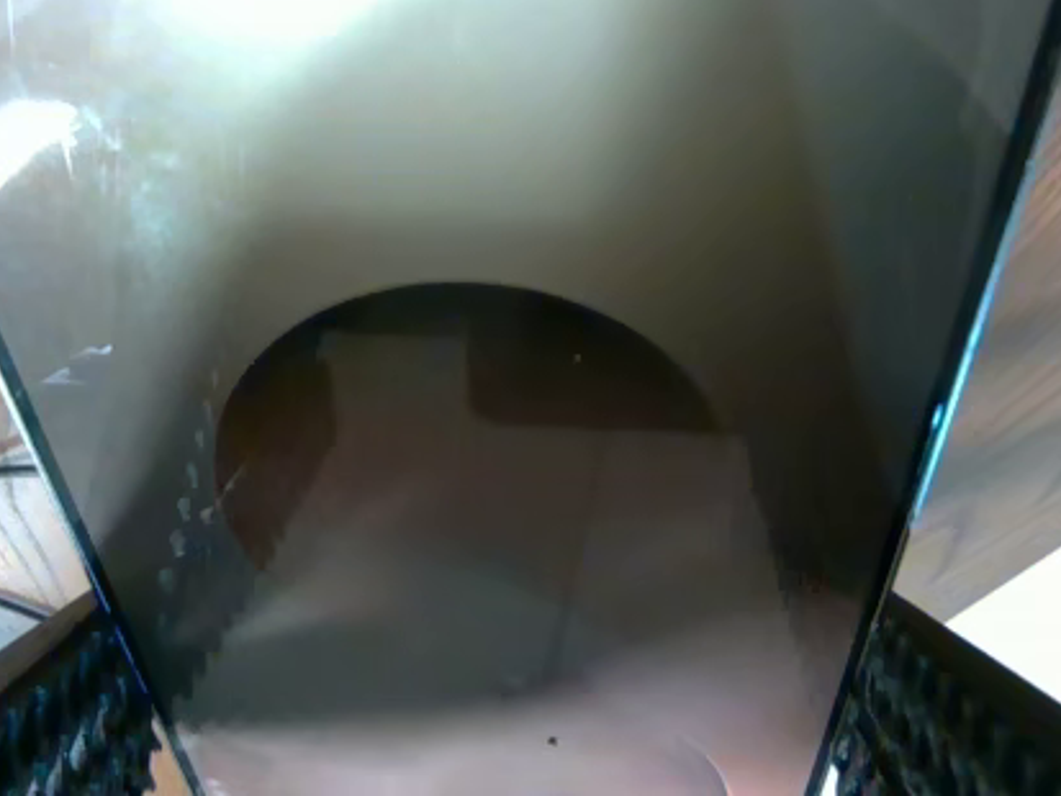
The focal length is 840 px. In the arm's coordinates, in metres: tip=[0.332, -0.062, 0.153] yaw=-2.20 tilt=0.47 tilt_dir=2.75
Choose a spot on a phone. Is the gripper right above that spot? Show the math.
Phone: pixel (463, 188)
Going straight down, the gripper lands at: (501, 630)
Gap right in the image ≈ -0.001 m
Gap up in the image ≈ 0.052 m
Image right, in the arm's axes = (cos(yaw), sin(yaw)) = (cos(-2.20), sin(-2.20)) = (-0.589, -0.808)
Image up, in the arm's axes = (-sin(yaw), cos(yaw)) = (0.808, -0.589)
Move = gap right · image right + gap up · image up = -0.001 · (-0.589, -0.808) + 0.052 · (0.808, -0.589) = (0.043, -0.030) m
Target = tip + move = (0.332, -0.062) + (0.043, -0.030) = (0.375, -0.092) m
Length of the move = √(0.043² + (-0.030)²) = 0.052 m
Lined up (within 0.02 m)? 0.052 ≥ 0.02, so no
